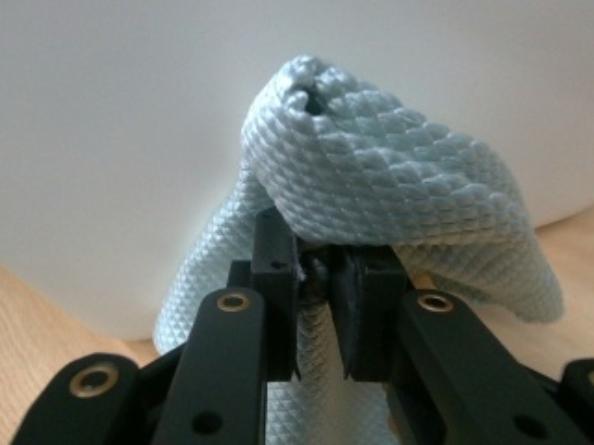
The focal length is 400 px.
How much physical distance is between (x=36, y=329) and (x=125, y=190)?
0.12 metres

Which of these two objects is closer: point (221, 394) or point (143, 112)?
point (221, 394)

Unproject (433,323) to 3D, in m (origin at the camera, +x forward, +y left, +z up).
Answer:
(0.069, -0.023, -0.017)

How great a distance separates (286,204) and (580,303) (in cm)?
14.0

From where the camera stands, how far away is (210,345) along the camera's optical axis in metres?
0.06

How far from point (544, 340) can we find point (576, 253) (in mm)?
45

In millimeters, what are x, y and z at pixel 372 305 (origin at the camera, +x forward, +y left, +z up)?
(80, -14, -16)

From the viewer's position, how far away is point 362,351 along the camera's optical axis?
0.08 metres

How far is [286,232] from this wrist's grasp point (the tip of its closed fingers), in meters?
0.02

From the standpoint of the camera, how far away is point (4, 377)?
171mm

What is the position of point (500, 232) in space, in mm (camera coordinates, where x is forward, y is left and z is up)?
(94, -45, -2)

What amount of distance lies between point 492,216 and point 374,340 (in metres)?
0.04

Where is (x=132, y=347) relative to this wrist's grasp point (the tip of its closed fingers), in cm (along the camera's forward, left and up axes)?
(6.0, 7.4, -4.7)

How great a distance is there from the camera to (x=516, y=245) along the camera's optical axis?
0.10 m

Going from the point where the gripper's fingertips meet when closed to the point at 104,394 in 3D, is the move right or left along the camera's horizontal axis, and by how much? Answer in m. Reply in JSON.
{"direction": "left", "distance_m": 0.028}

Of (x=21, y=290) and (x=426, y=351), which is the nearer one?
(x=426, y=351)

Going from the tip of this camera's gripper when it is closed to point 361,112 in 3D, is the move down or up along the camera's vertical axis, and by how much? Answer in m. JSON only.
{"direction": "up", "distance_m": 0.031}

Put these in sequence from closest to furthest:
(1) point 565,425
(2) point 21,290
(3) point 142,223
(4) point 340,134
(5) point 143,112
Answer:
(1) point 565,425 → (4) point 340,134 → (5) point 143,112 → (3) point 142,223 → (2) point 21,290

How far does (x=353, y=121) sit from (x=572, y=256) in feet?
0.48

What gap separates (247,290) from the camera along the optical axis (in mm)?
76

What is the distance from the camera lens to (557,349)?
15.4 cm

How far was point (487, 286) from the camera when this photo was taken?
11.1cm

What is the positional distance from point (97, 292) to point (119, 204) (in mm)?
46

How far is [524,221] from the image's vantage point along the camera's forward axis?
0.313 ft

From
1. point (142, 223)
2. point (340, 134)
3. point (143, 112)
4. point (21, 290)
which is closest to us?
point (340, 134)

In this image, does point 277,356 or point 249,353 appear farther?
point 277,356

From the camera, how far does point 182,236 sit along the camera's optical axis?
13.3 centimetres
